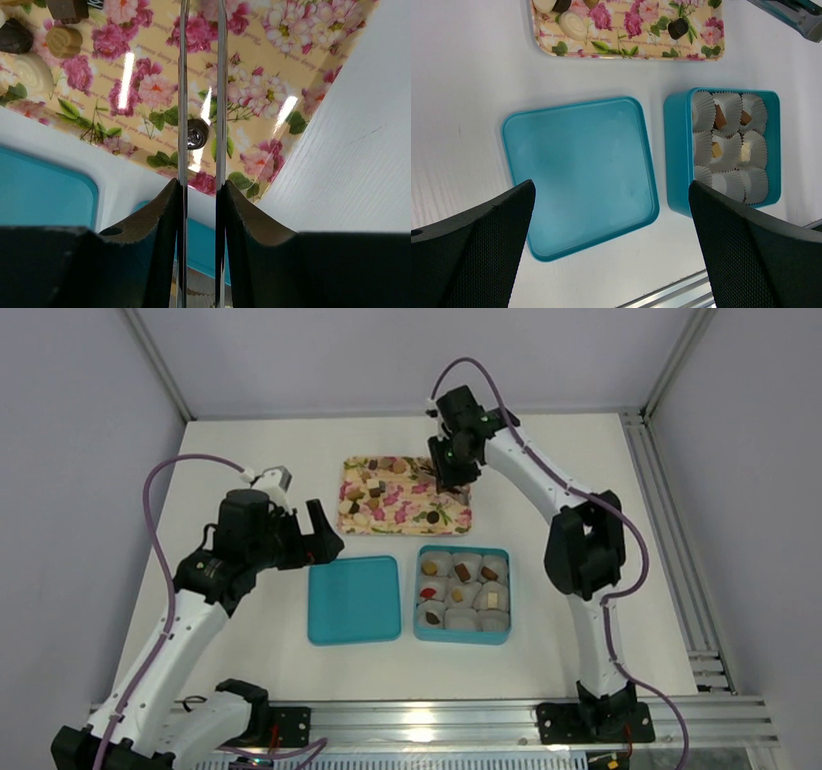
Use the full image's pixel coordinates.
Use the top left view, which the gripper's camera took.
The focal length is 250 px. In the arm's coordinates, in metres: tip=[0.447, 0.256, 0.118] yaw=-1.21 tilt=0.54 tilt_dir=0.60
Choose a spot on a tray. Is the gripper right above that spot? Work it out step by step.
Tray: at (270, 83)
Going straight down, the gripper lands at: (217, 139)
Offset right in the picture ≈ 0.044 m
Offset up in the picture ≈ 0.051 m
Picture right, in the arm's axes = (cos(yaw), sin(yaw)) = (cos(-1.21), sin(-1.21)) = (0.353, -0.936)
Picture up, in the arm's axes = (-sin(yaw), cos(yaw)) = (0.936, 0.353)
Move = offset right × picture right + offset up × picture up = 0.044 × (0.353, -0.936) + 0.051 × (0.936, 0.353) = (0.063, -0.023) m
Goal = tip + move = (0.447, 0.256) + (0.063, -0.023) = (0.510, 0.233) m
Distance to move = √(0.063² + (-0.023)²) = 0.067 m
Lined up (within 0.02 m)? 0.067 ≥ 0.02, so no
